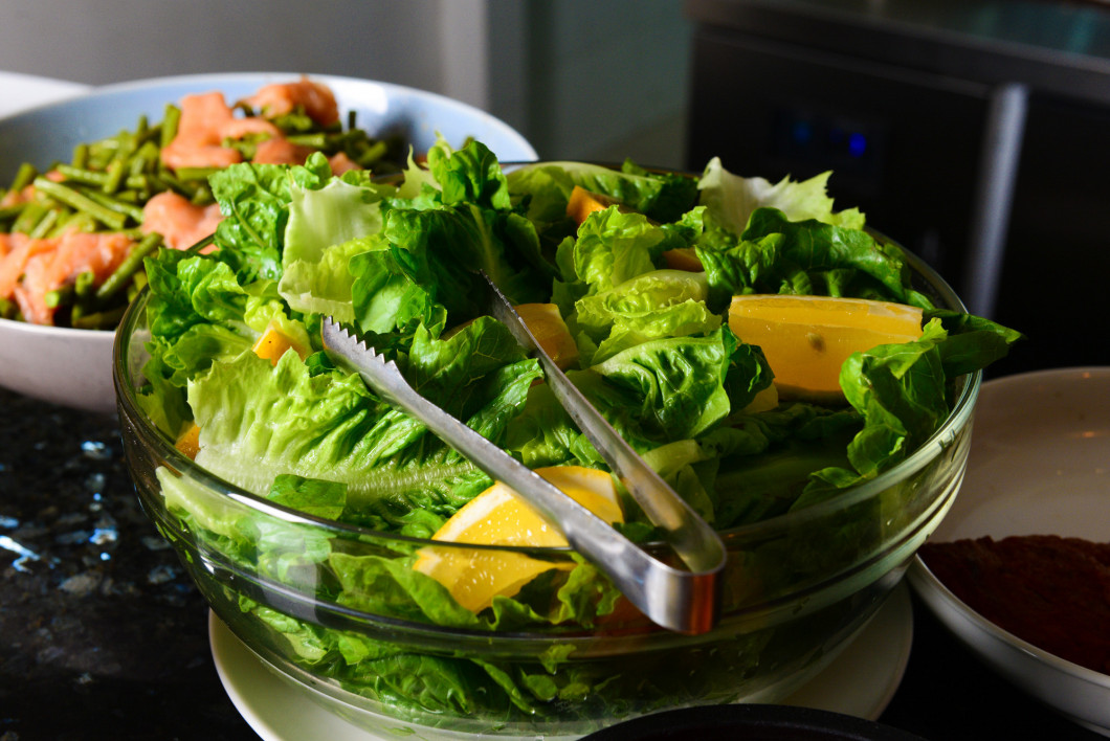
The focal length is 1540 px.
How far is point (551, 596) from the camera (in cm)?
44.8
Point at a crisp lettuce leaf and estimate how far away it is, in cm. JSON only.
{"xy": [763, 195], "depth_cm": 65.6}
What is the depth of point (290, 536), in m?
0.451
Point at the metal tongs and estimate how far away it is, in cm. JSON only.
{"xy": [559, 510], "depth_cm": 41.2}
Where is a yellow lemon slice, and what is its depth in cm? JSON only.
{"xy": [509, 531], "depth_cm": 45.6}
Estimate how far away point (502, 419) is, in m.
0.496
